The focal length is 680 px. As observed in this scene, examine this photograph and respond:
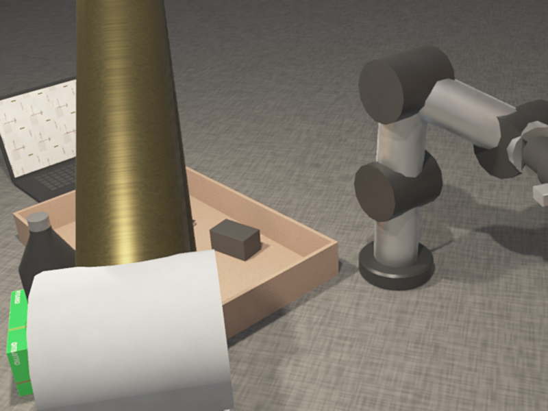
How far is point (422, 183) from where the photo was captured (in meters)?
1.21

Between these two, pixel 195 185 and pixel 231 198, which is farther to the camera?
pixel 195 185

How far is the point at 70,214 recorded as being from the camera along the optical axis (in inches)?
62.07

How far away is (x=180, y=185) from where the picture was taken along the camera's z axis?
0.41 meters

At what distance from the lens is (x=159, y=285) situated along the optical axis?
329 millimetres

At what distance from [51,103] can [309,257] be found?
0.94 meters

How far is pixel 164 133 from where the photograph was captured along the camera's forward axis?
41.4cm

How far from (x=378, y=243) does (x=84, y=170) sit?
951mm

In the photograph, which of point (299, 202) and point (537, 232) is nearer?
point (537, 232)

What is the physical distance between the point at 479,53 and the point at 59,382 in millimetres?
2520

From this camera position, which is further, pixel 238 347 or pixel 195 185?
pixel 195 185

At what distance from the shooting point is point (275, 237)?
144.8 centimetres

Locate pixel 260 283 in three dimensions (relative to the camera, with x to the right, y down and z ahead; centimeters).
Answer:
(-2.3, 13.8, 119.6)

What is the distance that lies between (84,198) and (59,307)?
0.08 m

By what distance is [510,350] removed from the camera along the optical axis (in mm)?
1117

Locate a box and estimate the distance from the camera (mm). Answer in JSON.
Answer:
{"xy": [235, 240], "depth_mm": 1383}

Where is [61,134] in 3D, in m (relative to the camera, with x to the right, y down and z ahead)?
(-0.577, -0.193, 1.850)

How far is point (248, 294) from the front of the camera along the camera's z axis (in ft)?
3.88
